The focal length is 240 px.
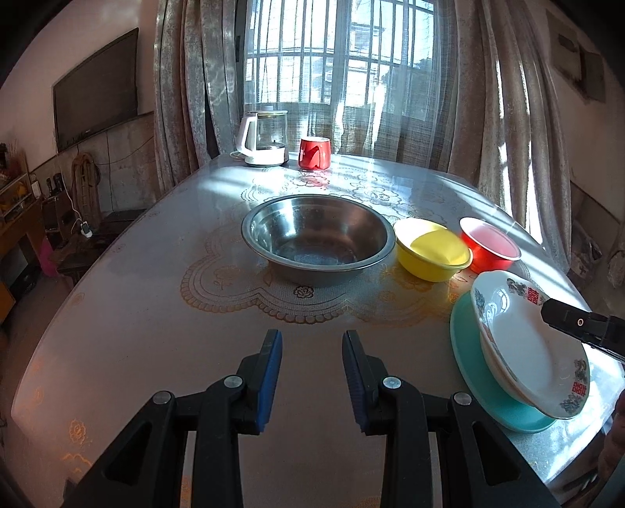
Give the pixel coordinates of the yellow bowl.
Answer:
(431, 249)

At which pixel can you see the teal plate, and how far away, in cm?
(468, 363), 17.6 cm

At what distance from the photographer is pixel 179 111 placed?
2.709 ft

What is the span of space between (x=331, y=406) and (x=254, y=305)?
12.6cm

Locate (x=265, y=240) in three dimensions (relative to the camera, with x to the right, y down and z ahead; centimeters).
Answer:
(-5.7, -3.9, 29.1)

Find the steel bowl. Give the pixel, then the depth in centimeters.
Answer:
[318,238], 33.3 centimeters

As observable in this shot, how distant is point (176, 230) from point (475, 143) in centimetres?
118.7

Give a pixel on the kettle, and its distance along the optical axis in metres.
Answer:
[263,136], 0.591 metres

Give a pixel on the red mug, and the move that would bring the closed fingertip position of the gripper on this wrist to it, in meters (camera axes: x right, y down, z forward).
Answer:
[315, 152], offset (0.010, -0.348, 0.441)

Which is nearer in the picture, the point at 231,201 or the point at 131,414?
the point at 131,414

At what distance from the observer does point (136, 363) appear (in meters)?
0.171

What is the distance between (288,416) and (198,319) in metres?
0.131

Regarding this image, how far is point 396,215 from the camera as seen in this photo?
1.401ft

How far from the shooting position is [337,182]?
550 mm

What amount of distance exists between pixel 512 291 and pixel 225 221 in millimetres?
435

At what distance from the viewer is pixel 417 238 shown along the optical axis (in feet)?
1.094

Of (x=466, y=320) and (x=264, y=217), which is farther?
(x=264, y=217)

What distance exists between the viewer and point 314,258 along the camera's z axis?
30.5cm

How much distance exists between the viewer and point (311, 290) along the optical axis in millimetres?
262

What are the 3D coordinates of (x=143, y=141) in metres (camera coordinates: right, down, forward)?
(-0.980, -0.766, 0.985)

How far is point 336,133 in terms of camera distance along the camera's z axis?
98.4 centimetres

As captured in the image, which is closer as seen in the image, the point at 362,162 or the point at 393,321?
the point at 393,321

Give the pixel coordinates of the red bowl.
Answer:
[488, 244]
